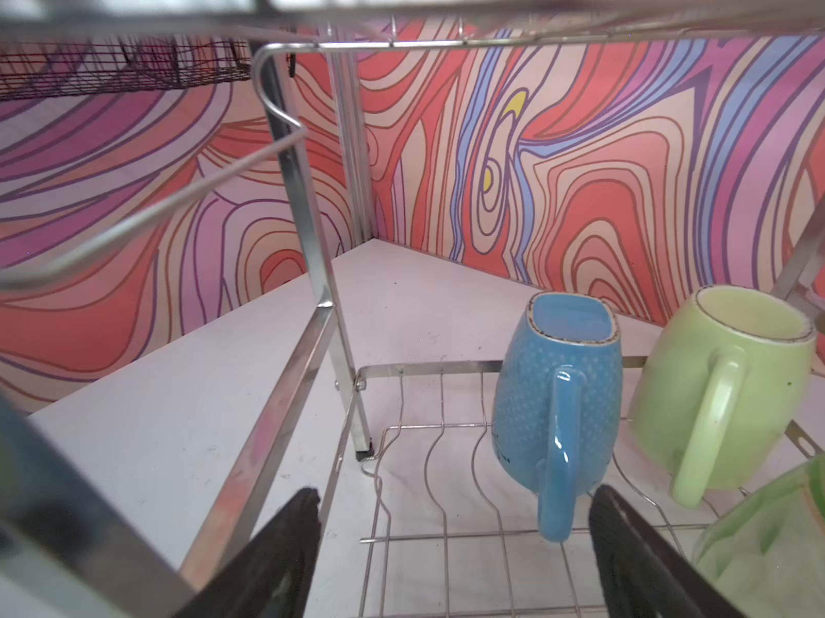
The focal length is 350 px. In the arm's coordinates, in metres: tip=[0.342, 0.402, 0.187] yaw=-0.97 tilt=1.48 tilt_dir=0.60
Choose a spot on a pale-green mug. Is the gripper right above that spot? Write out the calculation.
Pale-green mug: at (724, 385)
Spot straight below the gripper: below the image
Offset right in the image: about 0.147 m
Offset up in the image: about 0.079 m
Image right, in the arm's axes = (cos(yaw), sin(yaw)) = (cos(-0.97), sin(-0.97)) = (0.565, -0.825)
Image up, in the arm's axes = (-sin(yaw), cos(yaw)) = (0.825, 0.565)
Move = offset right * image right + offset up * image up = 0.147 * (0.565, -0.825) + 0.079 * (0.825, 0.565) = (0.148, -0.077) m
Target = tip + move = (0.342, 0.402) + (0.148, -0.077) = (0.490, 0.325) m
Length of the move = sqrt(0.148^2 + (-0.077)^2) = 0.167 m
Lined up (within 0.02 m)? 0.167 >= 0.02, so no
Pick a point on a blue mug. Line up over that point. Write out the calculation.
Blue mug: at (555, 395)
Spot straight below the gripper: below the image
Offset right in the image: about 0.055 m
Offset up in the image: about 0.071 m
Image right, in the arm's axes = (cos(yaw), sin(yaw)) = (cos(-0.97), sin(-0.97)) = (0.565, -0.825)
Image up, in the arm's axes = (-sin(yaw), cos(yaw)) = (0.825, 0.565)
Move = offset right * image right + offset up * image up = 0.055 * (0.565, -0.825) + 0.071 * (0.825, 0.565) = (0.090, -0.005) m
Target = tip + move = (0.342, 0.402) + (0.090, -0.005) = (0.432, 0.397) m
Length of the move = sqrt(0.090^2 + (-0.005)^2) = 0.090 m
Lined up already (within 0.02 m)? 0.090 >= 0.02, so no
